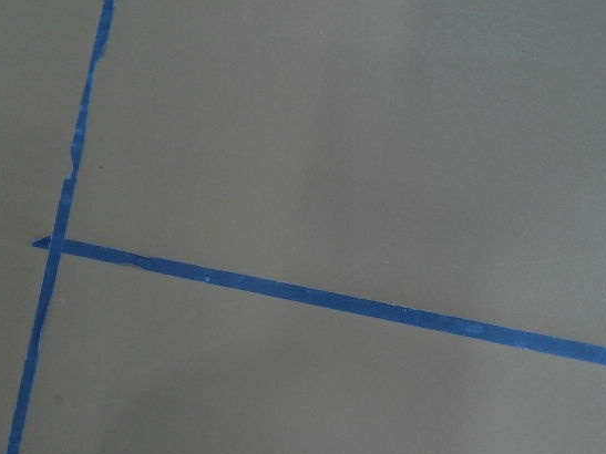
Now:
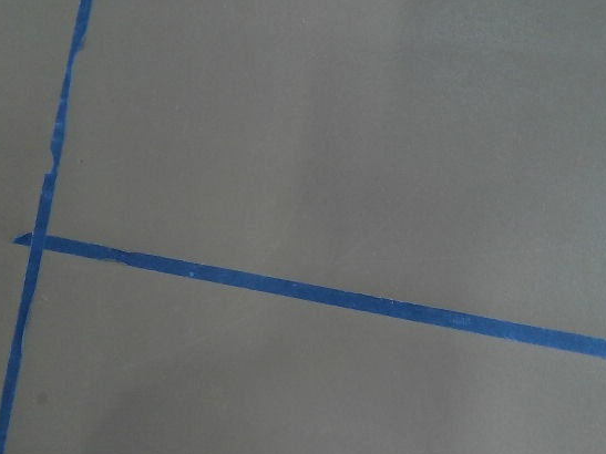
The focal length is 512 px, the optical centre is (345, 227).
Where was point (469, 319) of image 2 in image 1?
[480, 327]
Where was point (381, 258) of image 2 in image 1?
[395, 266]
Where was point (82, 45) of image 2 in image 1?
[103, 54]
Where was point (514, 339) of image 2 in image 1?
[525, 347]
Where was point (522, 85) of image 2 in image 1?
[535, 99]
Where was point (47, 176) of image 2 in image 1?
[66, 181]
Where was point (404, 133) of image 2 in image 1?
[419, 144]
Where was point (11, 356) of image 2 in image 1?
[28, 357]
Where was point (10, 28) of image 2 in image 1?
[32, 35]
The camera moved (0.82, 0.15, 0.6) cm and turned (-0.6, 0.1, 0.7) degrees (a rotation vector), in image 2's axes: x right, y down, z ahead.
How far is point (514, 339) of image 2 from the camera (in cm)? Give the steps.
Match in image 1: (525, 347)
Lens distortion: small
Without the rotation = (525, 347) rotated by (0.6, -0.1, -0.7) degrees = (525, 339)
Shift in x = 525 - 514 = 11 px
Pixels from centre = 525 - 345 = 180 px
Depth = (focal length · move right - pixels from centre · move ahead) / shift = (512 · 0.82 - 180 · 0.6) / 11 = (419.84 - 108) / 11 = 311.84 / 11 = 28.3 cm
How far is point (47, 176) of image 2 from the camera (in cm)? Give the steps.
Match in image 1: (66, 181)
Lens distortion: small
Without the rotation = (66, 181) rotated by (0.6, -0.1, -0.7) degrees = (64, 179)
Shift in x = 64 - 47 = 17 px
Pixels from centre = 64 - 345 = -281 px
Depth = (focal length · move right - pixels from centre · move ahead) / shift = (512 · 0.82 - (-281) · 0.6) / 17 = (419.84 - (-168.6)) / 17 = 588.44 / 17 = 34.6 cm
